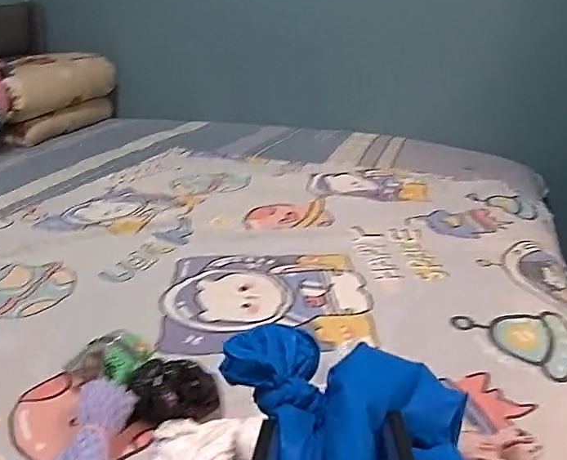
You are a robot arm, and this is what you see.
### How far away from the viewer does point (87, 19) sit, in metres? Just the number.
2.12

### in the picture how much farther away point (72, 59) is than point (545, 351)
Give it in metres. Just the number.
1.39

### How far off is point (2, 386) from whoever took this picture, in metres? Just the number.
0.44

### Give me the range from the camera to point (243, 104). Give it in metres. Just the number.
1.98

### Please report how much more distance separates the camera from point (359, 82) than from point (62, 262). Give it in metres. Just the number.
1.06

### How far is point (359, 82) to point (62, 262), in metres? Just the number.
1.36

